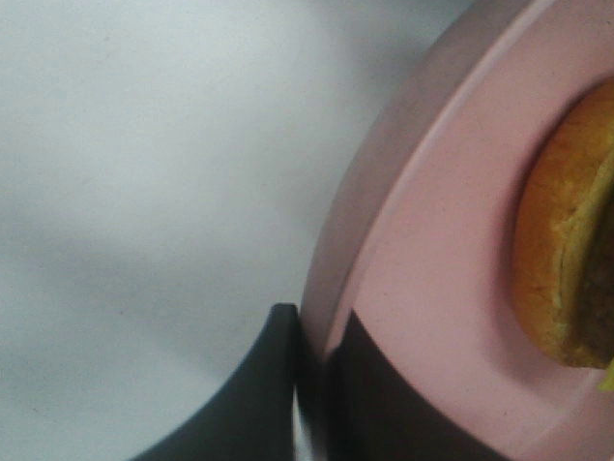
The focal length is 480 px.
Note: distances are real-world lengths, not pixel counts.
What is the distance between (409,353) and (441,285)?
2.0 cm

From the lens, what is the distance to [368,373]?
86mm

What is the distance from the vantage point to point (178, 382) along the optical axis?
257 mm

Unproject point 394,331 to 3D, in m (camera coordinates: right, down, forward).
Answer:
(0.022, 0.026, 0.125)

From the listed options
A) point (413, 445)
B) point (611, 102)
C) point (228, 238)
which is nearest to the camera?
point (413, 445)

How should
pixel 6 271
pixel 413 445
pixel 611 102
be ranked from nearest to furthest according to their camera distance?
pixel 413 445
pixel 611 102
pixel 6 271

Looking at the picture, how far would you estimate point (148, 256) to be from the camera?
0.733 feet

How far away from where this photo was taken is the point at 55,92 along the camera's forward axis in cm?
18.3

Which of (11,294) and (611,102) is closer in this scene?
(611,102)

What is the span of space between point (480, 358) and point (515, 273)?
0.028 metres

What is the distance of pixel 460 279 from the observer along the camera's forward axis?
0.437ft

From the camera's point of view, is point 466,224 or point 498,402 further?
point 498,402

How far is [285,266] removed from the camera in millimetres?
259

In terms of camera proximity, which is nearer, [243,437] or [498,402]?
[243,437]

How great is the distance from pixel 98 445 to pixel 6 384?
0.192ft

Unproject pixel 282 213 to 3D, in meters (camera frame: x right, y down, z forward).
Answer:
(-0.012, -0.009, 0.247)

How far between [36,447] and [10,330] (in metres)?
0.066

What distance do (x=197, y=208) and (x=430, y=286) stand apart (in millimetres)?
131

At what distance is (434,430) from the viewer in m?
0.069

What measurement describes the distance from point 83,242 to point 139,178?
0.036 meters

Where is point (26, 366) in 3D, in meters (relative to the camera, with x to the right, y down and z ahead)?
(-0.124, 0.060, 0.218)

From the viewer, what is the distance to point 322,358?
93mm

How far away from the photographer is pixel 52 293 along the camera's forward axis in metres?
0.211
